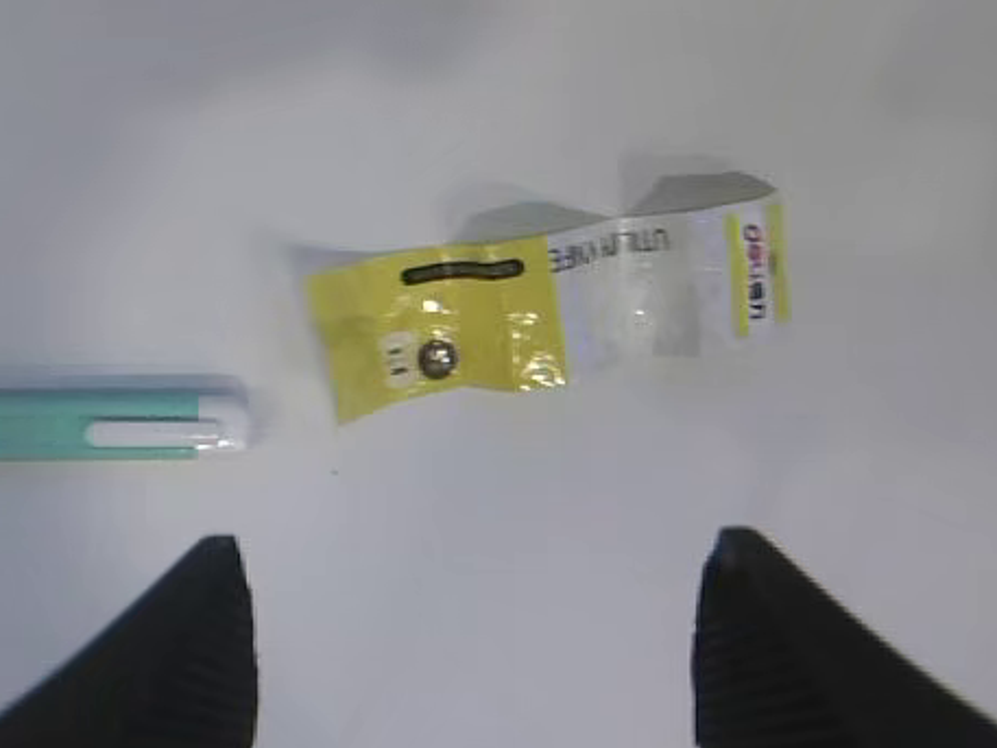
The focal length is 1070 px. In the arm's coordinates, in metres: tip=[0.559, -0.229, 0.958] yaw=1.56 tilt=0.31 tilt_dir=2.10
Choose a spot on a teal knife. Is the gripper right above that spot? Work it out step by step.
Teal knife: pixel (1, 419)
Where the gripper would land: (290, 278)
Gap right in the picture ~ -0.069 m
Gap up in the picture ~ -0.027 m
Picture right, in the arm's axes = (cos(yaw), sin(yaw)) = (cos(1.56), sin(1.56)) = (0.011, 1.000)
Picture up, in the arm's axes = (-sin(yaw), cos(yaw)) = (-1.000, 0.011)
Move = gap right * picture right + gap up * picture up = -0.069 * (0.011, 1.000) + (-0.027) * (-1.000, 0.011) = (0.026, -0.069) m
Goal = tip + move = (0.559, -0.229) + (0.026, -0.069) = (0.585, -0.298) m
Length of the move = sqrt(0.026**2 + (-0.069)**2) = 0.074 m
Lined up (within 0.02 m)? 0.074 >= 0.02, so no
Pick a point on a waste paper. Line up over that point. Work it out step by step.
Waste paper: pixel (544, 321)
Where the gripper would land: (290, 278)
Gap right in the picture ~ 0.061 m
Gap up in the picture ~ -0.011 m
Picture right, in the arm's axes = (cos(yaw), sin(yaw)) = (cos(1.56), sin(1.56)) = (0.011, 1.000)
Picture up, in the arm's axes = (-sin(yaw), cos(yaw)) = (-1.000, 0.011)
Move = gap right * picture right + gap up * picture up = 0.061 * (0.011, 1.000) + (-0.011) * (-1.000, 0.011) = (0.012, 0.061) m
Goal = tip + move = (0.559, -0.229) + (0.012, 0.061) = (0.571, -0.168) m
Length of the move = sqrt(0.012**2 + 0.061**2) = 0.062 m
Lined up to begin with (within 0.02 m)? 0.062 >= 0.02, so no
